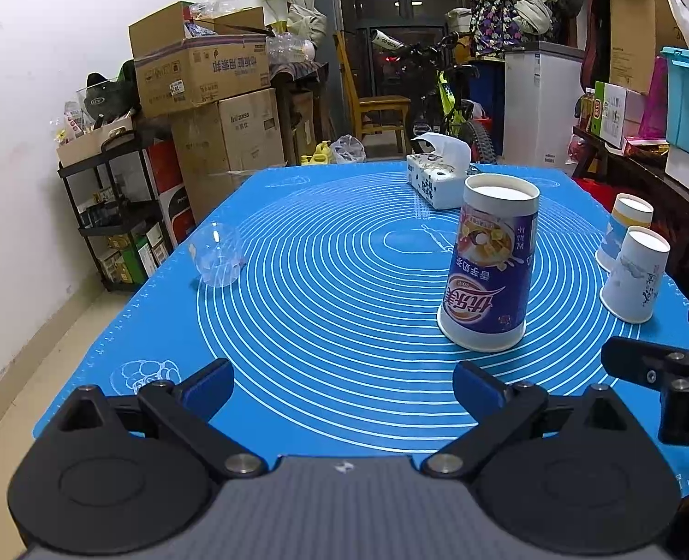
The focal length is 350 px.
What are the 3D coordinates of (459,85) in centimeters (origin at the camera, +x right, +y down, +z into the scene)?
(38.5, -65.4, 97.6)

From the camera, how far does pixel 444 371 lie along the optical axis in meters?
0.227

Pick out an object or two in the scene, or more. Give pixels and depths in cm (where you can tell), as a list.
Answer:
- tall purple paper cup (488,275): 20.9 cm
- blue mat (336,265): 35.2 cm
- clear plastic cup (218,256)

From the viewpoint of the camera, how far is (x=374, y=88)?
2641 millimetres

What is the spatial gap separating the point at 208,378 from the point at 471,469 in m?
0.090

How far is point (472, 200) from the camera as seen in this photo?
200 mm

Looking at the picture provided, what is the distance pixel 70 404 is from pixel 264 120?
121.7 centimetres

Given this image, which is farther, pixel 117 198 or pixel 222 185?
pixel 222 185

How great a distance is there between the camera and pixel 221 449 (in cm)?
6.3

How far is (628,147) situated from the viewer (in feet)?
2.136

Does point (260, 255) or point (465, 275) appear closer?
point (465, 275)

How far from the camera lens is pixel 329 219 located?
0.445 meters

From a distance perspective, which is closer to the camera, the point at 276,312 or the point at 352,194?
the point at 276,312

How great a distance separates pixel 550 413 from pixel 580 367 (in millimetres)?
174

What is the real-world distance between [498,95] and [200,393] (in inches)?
86.45

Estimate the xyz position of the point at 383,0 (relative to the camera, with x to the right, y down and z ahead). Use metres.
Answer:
(0.321, -2.329, 2.159)

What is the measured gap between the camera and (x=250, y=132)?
3.439ft

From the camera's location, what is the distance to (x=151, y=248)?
3.378ft
